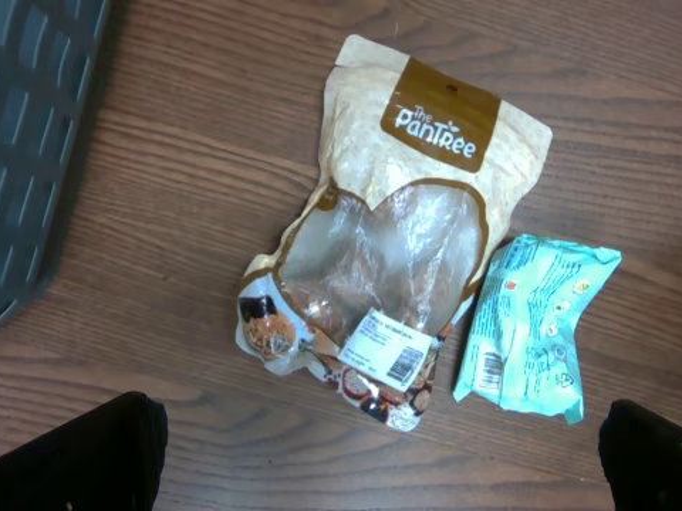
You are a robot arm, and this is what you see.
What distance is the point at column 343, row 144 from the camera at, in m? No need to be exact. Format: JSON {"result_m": 0.28}
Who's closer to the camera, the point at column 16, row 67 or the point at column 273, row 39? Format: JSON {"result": "point at column 16, row 67"}
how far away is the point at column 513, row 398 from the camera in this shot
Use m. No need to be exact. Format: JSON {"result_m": 0.28}
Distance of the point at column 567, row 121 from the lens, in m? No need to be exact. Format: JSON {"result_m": 0.31}
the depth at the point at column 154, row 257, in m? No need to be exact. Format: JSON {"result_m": 0.31}
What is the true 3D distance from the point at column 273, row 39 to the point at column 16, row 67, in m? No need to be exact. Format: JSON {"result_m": 0.15}
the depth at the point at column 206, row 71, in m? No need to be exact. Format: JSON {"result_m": 0.31}
